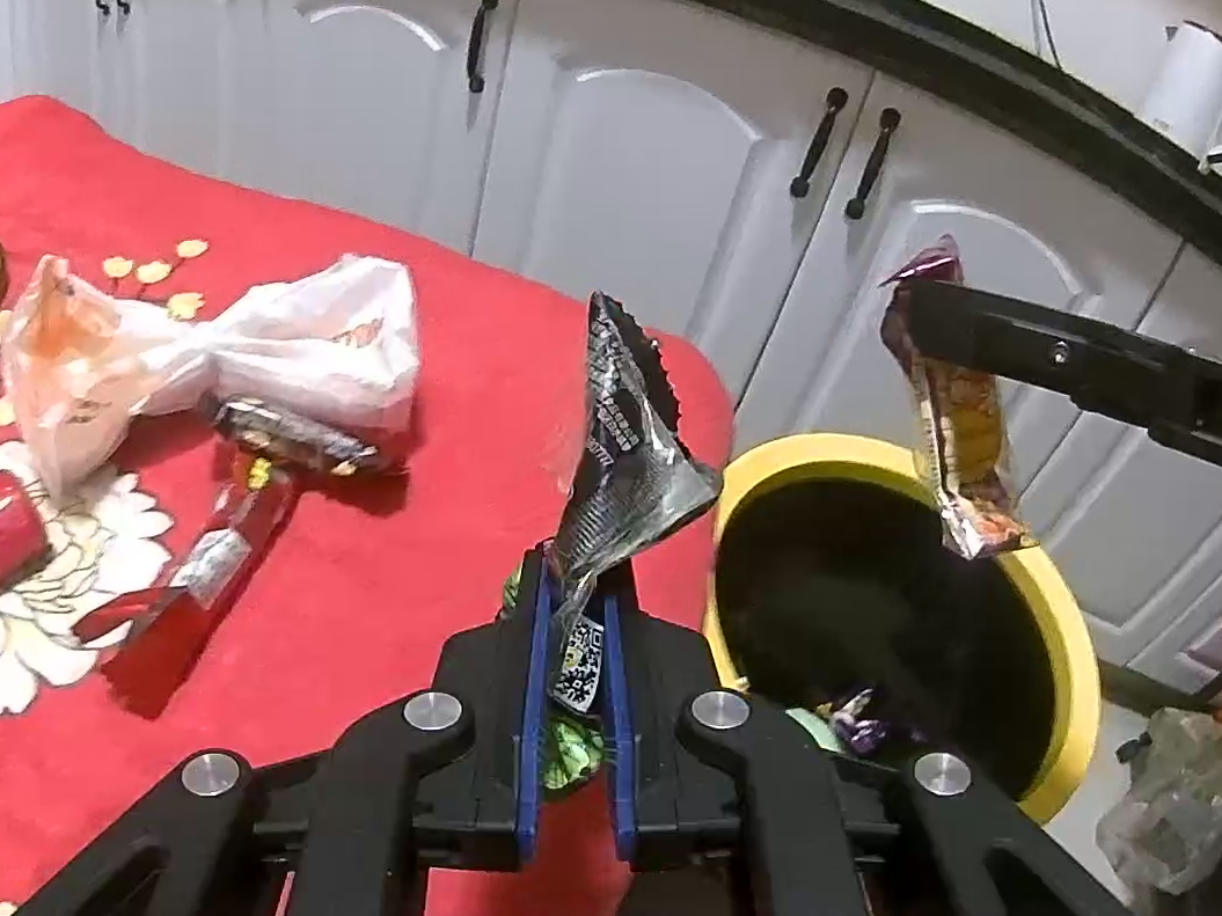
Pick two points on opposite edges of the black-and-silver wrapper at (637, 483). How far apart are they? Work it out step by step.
True size ≈ 2.2 cm
Edge pixels: (575, 473), (716, 496)
Size in the image = √((716 - 575)² + (496 - 473)²) = 143 px
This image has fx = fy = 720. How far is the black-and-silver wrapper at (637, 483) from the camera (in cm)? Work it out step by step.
Depth = focal length × true size / size in the image = 720 × 2.2 / 143 = 11.1 cm
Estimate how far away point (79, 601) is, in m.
0.185
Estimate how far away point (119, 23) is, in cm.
93.4
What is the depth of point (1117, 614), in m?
0.800
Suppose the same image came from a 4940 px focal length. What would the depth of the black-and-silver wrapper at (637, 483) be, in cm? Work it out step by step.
Depth = focal length × true size / size in the image = 4940 × 2.2 / 143 = 76.0 cm
